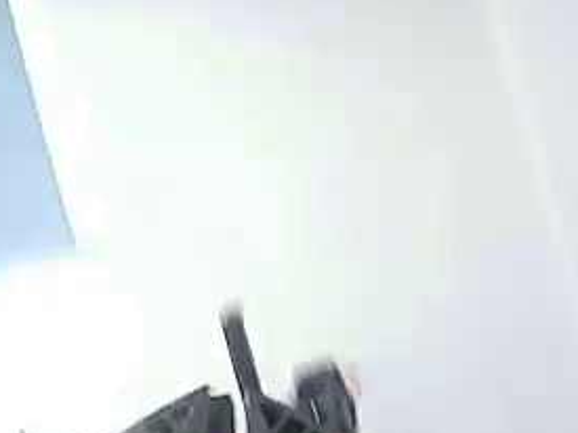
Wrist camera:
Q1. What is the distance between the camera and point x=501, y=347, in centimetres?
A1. 106.5 cm

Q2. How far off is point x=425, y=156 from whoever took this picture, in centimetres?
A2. 108.1 cm

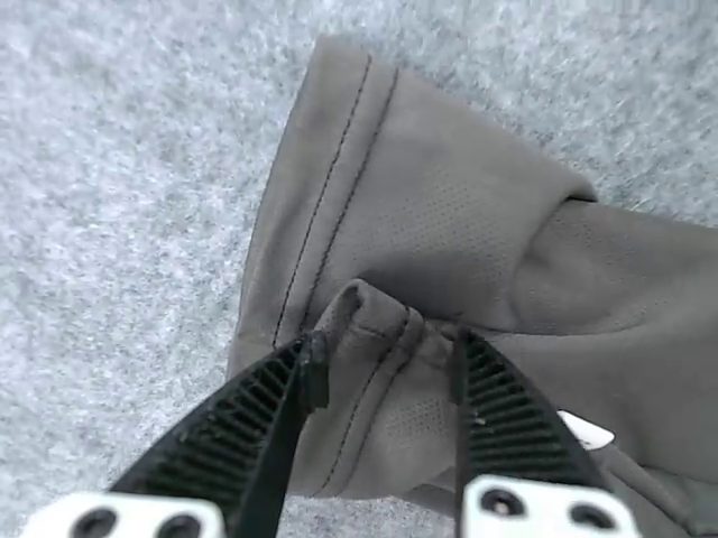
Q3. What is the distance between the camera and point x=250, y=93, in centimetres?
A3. 12.8 cm

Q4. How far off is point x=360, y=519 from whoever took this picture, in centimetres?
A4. 18.7 cm

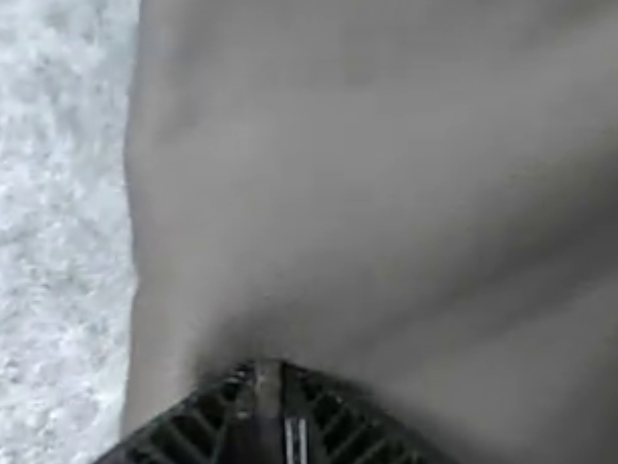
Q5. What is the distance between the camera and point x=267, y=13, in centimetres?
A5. 12.3 cm

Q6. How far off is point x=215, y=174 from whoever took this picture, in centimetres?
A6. 13.0 cm

